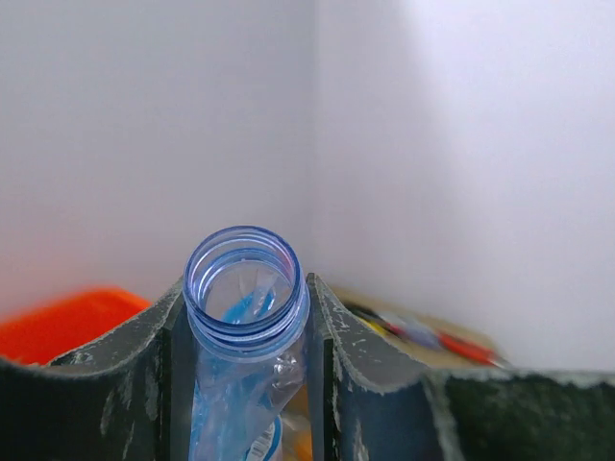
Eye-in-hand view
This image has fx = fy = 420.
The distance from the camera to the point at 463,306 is 32.8 inches.
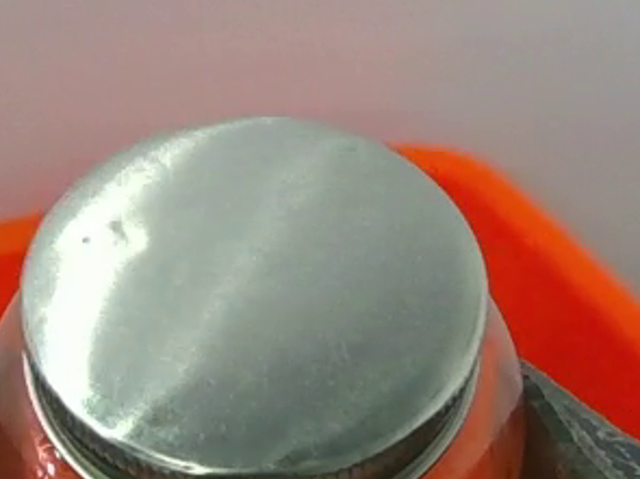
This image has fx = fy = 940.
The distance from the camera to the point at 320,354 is 3.8 inches.
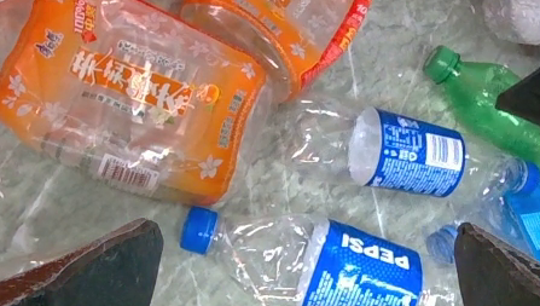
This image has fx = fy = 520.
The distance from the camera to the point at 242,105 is 12.8 inches.
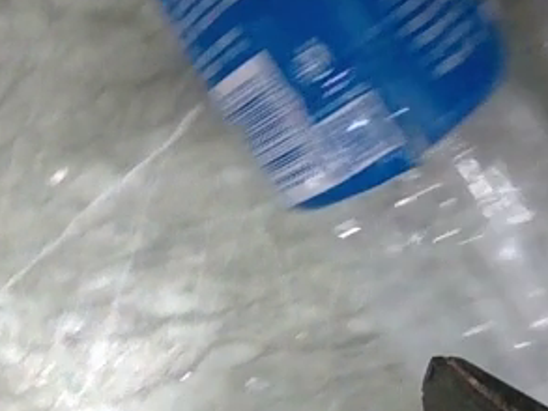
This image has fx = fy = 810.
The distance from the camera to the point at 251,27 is 6.9 inches.
